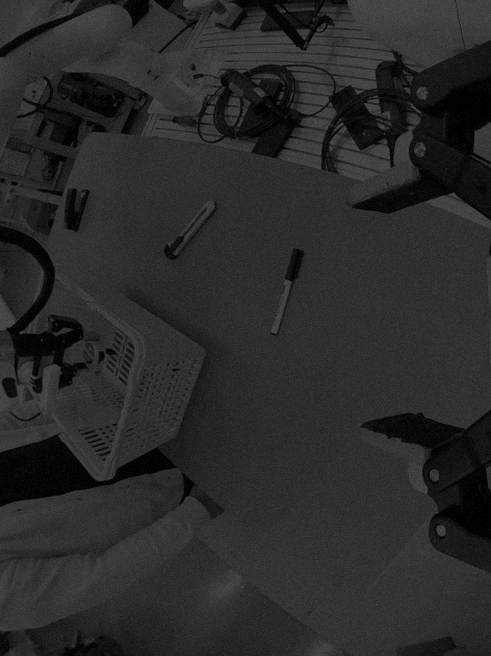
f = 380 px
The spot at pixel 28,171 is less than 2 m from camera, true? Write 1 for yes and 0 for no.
0
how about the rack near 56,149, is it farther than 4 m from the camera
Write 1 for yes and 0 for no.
0
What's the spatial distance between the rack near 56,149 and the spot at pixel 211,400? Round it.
2.2 m
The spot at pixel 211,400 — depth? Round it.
0.7 m
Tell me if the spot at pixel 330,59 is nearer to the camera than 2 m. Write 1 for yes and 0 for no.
1
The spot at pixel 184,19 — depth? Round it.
1.8 m
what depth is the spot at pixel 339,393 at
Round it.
0.5 m
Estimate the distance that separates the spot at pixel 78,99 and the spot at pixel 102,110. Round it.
0.3 m
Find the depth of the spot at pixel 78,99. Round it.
2.2 m
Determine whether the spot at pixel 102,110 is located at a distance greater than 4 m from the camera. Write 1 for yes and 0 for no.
0
